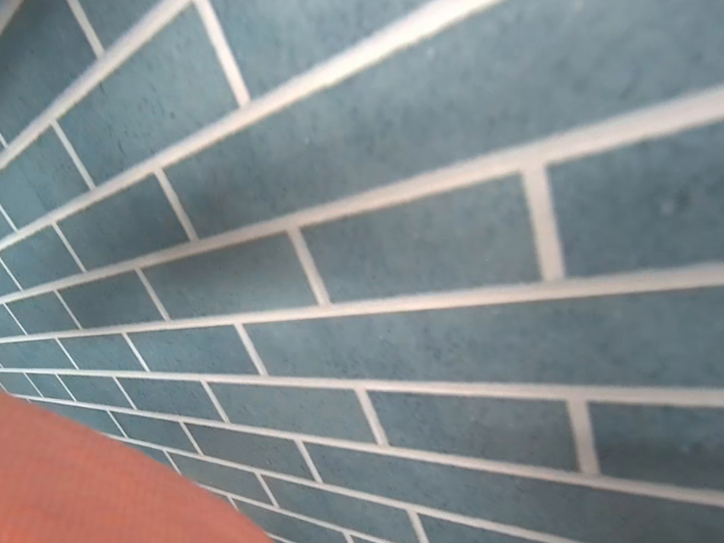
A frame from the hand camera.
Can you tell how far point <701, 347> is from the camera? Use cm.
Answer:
15 cm
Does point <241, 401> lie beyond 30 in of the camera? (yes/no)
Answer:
no
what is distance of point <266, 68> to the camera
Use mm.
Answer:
167 mm
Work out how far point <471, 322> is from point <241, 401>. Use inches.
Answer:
7 in
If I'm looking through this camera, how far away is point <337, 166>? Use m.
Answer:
0.17 m
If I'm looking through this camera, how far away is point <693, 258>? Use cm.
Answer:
14 cm
